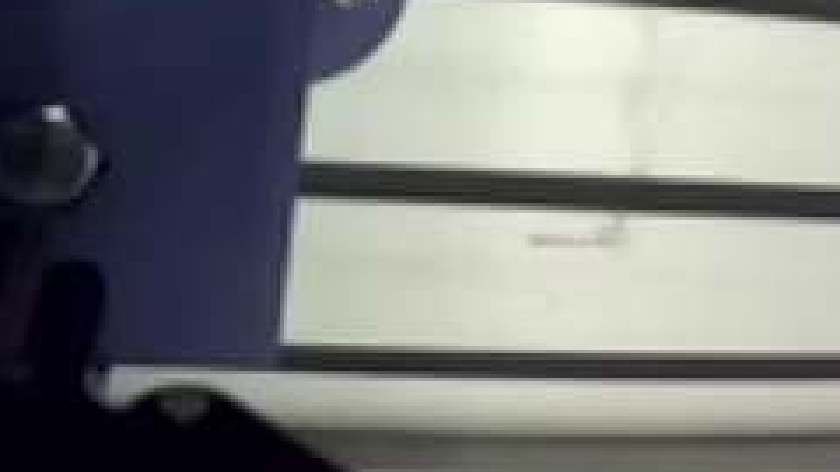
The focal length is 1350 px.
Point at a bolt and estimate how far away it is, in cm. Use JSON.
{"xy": [33, 155], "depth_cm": 18.4}
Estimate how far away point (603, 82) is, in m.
0.262
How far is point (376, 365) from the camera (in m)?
0.308
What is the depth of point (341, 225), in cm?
28.2
